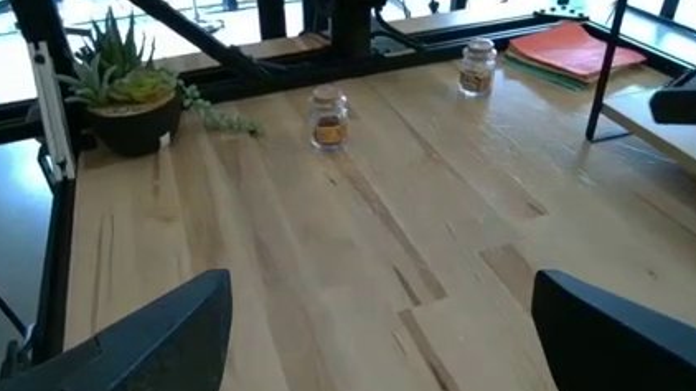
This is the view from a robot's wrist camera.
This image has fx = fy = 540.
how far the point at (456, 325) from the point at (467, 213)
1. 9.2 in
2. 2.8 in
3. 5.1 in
3
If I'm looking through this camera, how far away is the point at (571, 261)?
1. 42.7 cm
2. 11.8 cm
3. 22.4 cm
1
